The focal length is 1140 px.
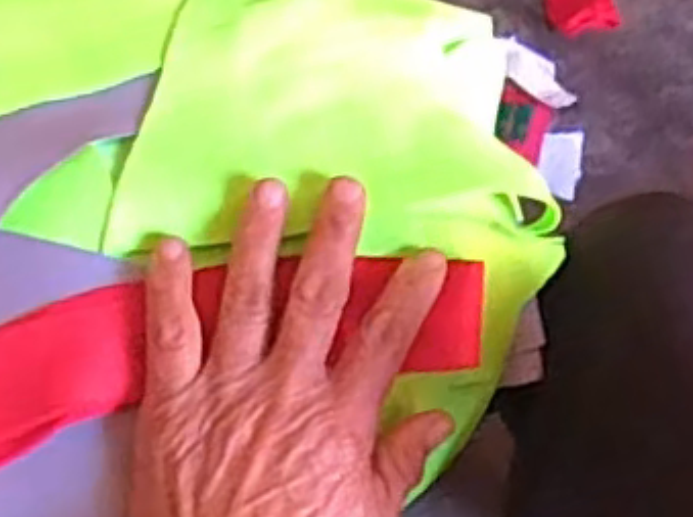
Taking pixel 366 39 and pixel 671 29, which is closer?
pixel 366 39

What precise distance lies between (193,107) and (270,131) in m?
0.03

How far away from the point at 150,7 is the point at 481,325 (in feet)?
0.60

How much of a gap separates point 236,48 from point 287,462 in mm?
170

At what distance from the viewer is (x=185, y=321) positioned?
393 mm

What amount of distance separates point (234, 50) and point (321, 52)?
0.113ft

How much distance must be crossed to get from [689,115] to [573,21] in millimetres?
135

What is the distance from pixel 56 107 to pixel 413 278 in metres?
0.15

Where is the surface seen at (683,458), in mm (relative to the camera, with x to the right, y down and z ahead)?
(131, 78, 435)

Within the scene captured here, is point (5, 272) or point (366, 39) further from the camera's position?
point (366, 39)

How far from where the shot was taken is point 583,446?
0.45 meters

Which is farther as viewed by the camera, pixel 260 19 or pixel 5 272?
pixel 260 19

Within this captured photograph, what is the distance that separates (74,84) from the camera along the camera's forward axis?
0.44 m

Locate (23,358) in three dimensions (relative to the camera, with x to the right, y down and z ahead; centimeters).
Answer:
(-10.8, 3.4, 39.2)

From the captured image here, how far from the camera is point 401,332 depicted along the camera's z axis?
402 millimetres

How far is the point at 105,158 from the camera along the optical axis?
0.42 m

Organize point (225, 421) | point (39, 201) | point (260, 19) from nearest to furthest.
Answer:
point (225, 421) < point (39, 201) < point (260, 19)

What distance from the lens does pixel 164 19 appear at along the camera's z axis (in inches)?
18.07

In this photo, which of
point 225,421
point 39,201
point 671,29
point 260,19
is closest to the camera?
point 225,421

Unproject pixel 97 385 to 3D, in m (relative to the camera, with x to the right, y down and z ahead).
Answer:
(-0.083, 0.043, 0.390)

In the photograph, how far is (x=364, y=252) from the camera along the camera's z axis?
42.0 cm

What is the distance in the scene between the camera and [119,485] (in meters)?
0.39

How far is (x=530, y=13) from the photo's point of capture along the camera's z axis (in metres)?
1.02
